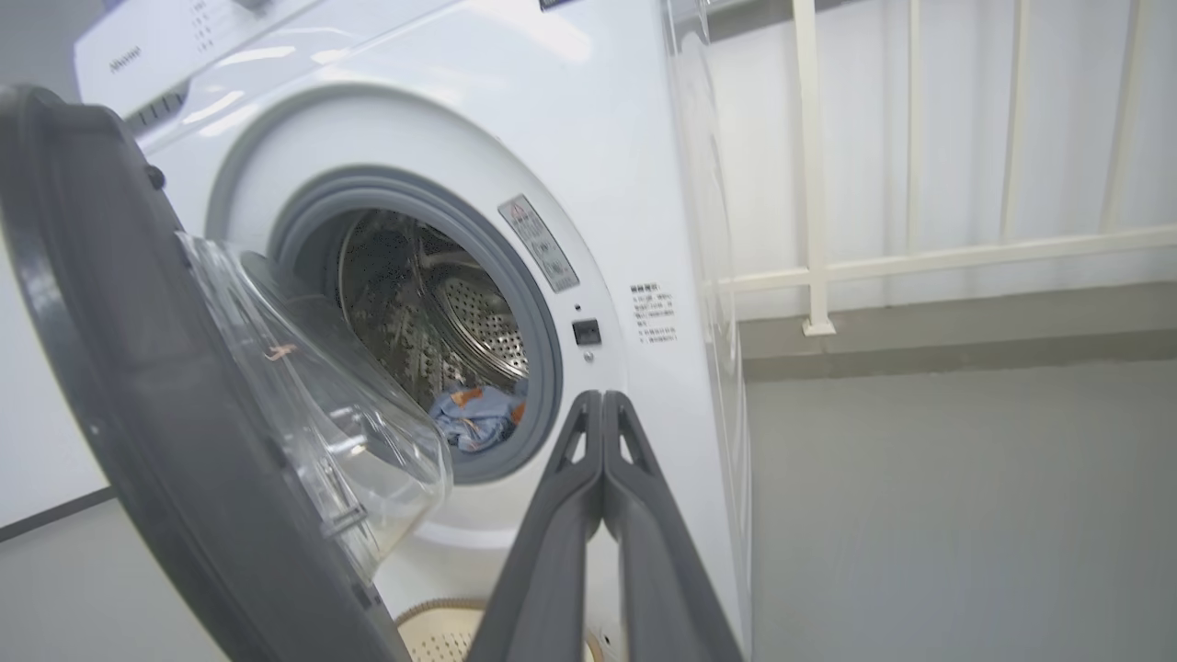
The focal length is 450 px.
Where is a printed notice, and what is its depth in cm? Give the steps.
Position in the image: (651, 300)
Endpoints: (649, 283), (659, 342)
Size in pixels = √((659 - 649)² + (342 - 283)²) = 60 px
Physical size ≈ 4.5 cm
Distance from the camera = focal length · physical size / size in pixels = 450 · 4.5 / 60 = 33.8 cm
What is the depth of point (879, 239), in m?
1.00
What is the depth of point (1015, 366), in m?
0.88
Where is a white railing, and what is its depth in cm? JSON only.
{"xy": [1044, 251], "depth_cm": 90.1}
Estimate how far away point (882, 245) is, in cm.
100.7
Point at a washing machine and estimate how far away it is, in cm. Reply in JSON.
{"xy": [386, 141], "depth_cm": 35.8}
